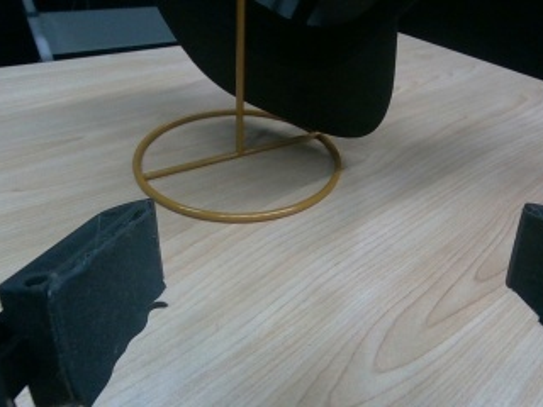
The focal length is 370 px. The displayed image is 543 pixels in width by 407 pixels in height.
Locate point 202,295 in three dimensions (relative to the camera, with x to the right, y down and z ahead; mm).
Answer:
(-35, 48, 192)

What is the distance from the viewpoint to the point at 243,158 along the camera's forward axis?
0.298 metres

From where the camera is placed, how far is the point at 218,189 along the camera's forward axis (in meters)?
0.264

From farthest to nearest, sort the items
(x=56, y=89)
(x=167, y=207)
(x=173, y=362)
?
(x=56, y=89), (x=167, y=207), (x=173, y=362)

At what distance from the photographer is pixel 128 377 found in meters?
0.159

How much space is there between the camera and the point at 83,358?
6.5 cm

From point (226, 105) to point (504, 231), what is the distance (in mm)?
273

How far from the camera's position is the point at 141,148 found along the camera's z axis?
0.297m

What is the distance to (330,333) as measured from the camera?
176 mm

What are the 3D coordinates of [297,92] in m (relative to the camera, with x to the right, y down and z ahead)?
(0.019, -0.078, 0.258)

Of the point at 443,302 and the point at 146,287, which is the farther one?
the point at 443,302

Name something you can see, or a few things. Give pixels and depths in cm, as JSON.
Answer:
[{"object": "cap", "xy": [306, 58], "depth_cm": 23.5}]

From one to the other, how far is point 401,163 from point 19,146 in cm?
30.4

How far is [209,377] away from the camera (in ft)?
0.523

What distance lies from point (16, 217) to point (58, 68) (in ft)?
0.884

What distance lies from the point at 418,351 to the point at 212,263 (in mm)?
116

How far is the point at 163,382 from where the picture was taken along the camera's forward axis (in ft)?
0.516

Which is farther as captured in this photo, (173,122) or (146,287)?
(173,122)
